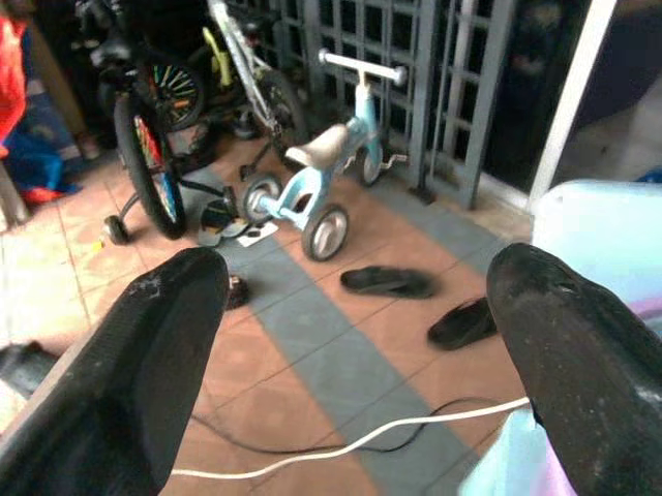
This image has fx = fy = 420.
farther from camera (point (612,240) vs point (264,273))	Point (264,273).
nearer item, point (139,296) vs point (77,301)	Point (139,296).
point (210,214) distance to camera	130.2 centimeters.
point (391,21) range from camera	116.6 centimeters.
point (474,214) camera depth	125.4 centimeters.
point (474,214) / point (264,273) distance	64.6 centimeters.
